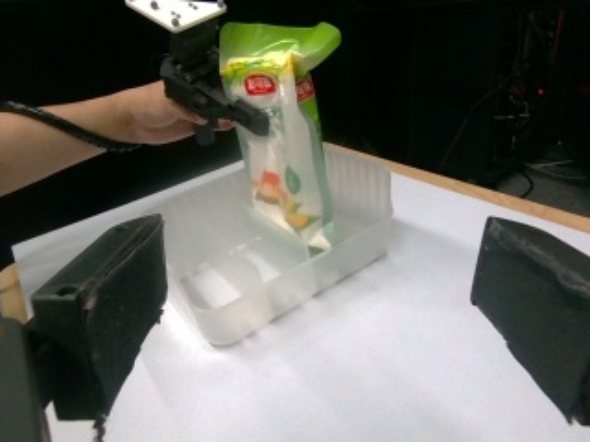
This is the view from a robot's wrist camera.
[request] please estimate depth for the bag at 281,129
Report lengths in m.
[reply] about 0.342m
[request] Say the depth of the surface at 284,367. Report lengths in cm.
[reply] about 31.9cm
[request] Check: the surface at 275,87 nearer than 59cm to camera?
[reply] yes
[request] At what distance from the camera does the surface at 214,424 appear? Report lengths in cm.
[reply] about 28.2cm
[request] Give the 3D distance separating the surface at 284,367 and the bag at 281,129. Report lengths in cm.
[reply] about 19.6cm
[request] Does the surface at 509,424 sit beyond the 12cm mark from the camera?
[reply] yes
